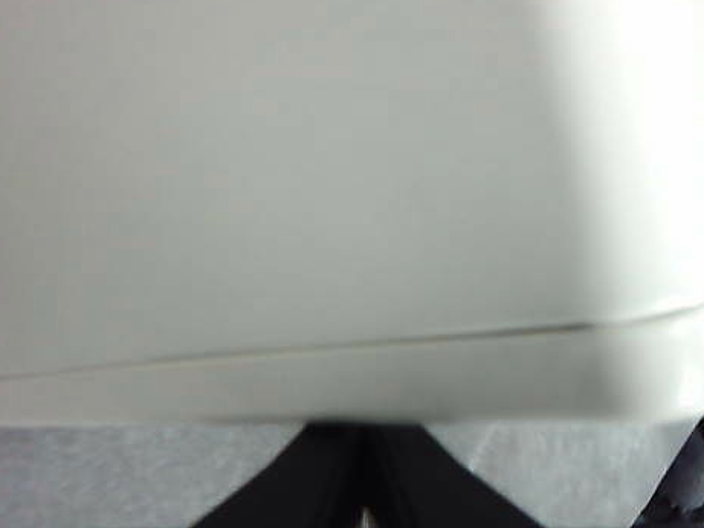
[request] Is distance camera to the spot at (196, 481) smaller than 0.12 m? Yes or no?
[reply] No.
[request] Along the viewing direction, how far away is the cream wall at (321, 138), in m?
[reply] 0.092 m.
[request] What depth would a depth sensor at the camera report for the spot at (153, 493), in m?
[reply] 0.257 m.
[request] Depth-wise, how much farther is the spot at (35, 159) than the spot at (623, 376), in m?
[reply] 0.050 m.
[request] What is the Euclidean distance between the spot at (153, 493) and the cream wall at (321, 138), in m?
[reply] 0.205 m.
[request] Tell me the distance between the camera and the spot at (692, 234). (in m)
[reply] 0.082 m.
